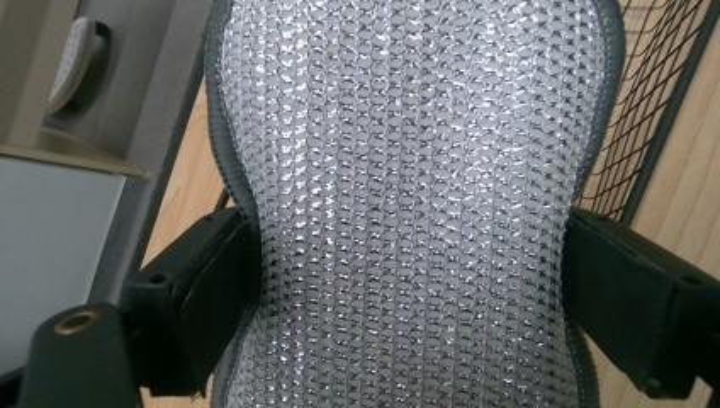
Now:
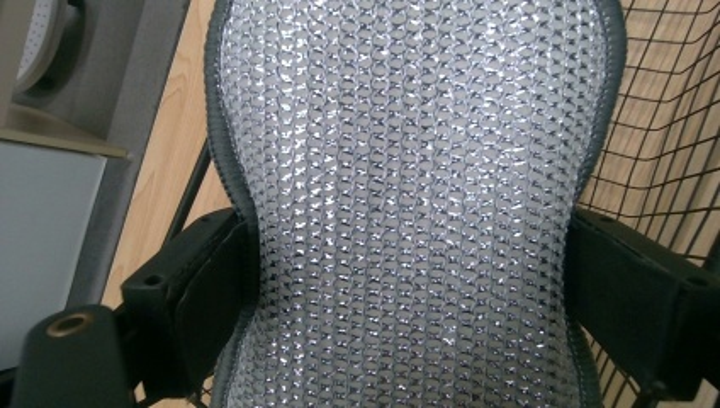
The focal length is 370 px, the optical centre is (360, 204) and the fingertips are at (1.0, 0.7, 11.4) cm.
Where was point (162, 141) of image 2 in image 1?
[185, 160]
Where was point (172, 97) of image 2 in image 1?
[197, 122]
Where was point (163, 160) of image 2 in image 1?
[186, 177]
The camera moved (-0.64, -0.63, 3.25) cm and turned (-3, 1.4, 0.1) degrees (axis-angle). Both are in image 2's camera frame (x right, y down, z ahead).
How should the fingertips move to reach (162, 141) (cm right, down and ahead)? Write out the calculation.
Match in image 1: (185, 160)
Lens distortion: small, but the parallax is too slight for a reliable depth
Estimated depth: about 30.1 cm
Right of the camera: about -16.3 cm
Down from the camera: about -5.1 cm
Offset = (right, down, depth) - fingertips = (-16.3, -5.1, 30.1) - (1.0, 0.7, 11.4) = (-17.3, -5.8, 18.7) cm
Is that point where the fingertips would close? no
